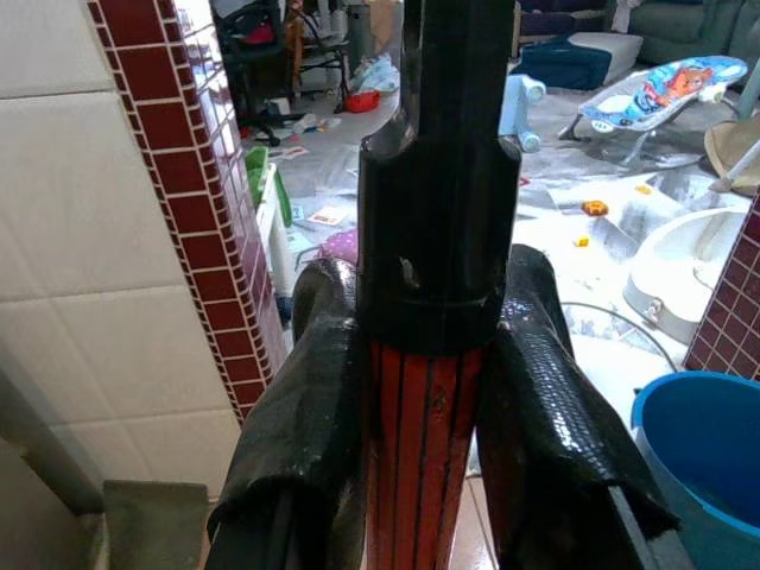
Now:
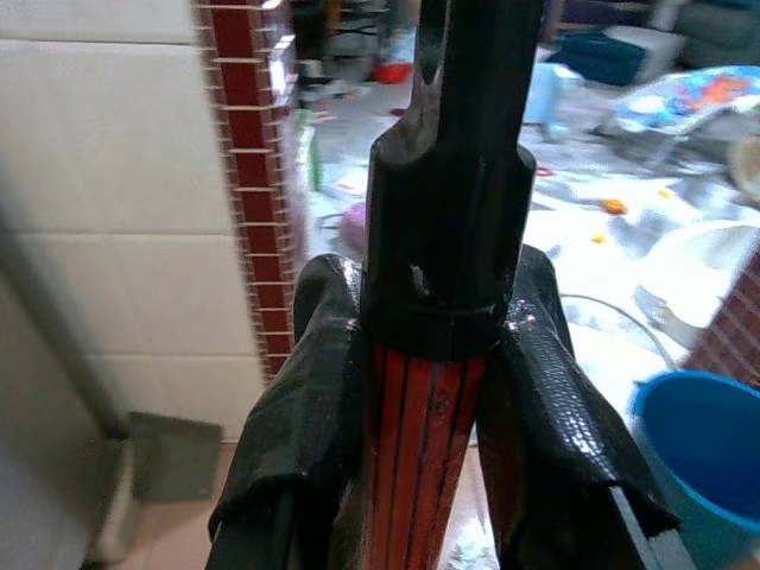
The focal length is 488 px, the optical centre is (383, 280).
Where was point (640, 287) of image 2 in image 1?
[631, 287]
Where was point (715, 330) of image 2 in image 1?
[711, 322]
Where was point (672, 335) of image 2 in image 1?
[668, 332]
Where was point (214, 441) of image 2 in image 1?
[199, 502]
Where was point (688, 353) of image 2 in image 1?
[685, 348]
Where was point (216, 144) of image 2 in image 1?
[153, 191]
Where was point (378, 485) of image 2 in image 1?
on the gripper
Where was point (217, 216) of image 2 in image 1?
[165, 267]
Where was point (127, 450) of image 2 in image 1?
[103, 525]
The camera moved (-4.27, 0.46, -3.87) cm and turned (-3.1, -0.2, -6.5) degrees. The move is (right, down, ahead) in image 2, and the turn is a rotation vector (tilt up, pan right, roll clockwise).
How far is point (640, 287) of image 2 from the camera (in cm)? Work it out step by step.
Match in image 1: (631, 287)
Lens distortion: small
Corrected for the turn = (631, 287) rotated by (3.1, 0.2, 6.5) degrees = (632, 289)
Disparity in x = 632 - 640 = -8 px, too small to triangulate
Depth by eye ≈ 125.9 cm
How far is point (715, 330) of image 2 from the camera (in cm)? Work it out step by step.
Match in image 1: (711, 322)
Lens distortion: small
Corrected for the turn = (711, 322) rotated by (3.1, 0.2, 6.5) degrees = (706, 332)
Disparity in x = 706 - 715 = -9 px, too small to triangulate
Depth by eye ≈ 99.8 cm
